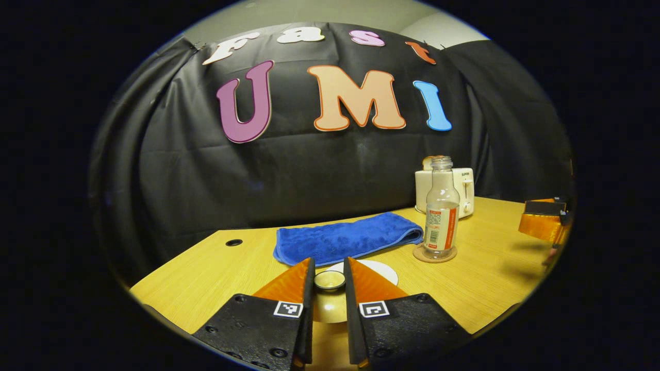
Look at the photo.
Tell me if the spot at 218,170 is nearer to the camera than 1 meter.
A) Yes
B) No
A)
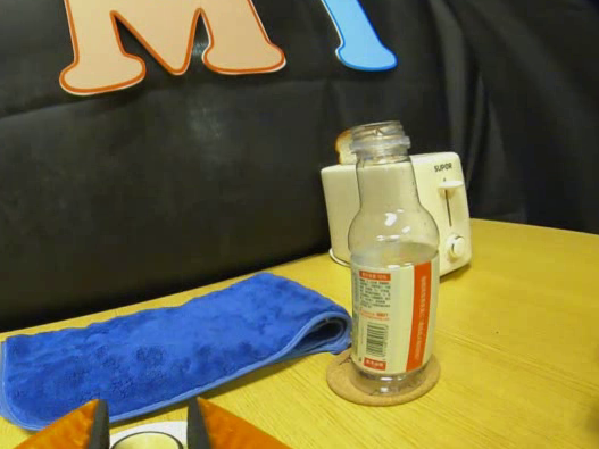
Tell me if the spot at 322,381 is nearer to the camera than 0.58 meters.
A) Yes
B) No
A)
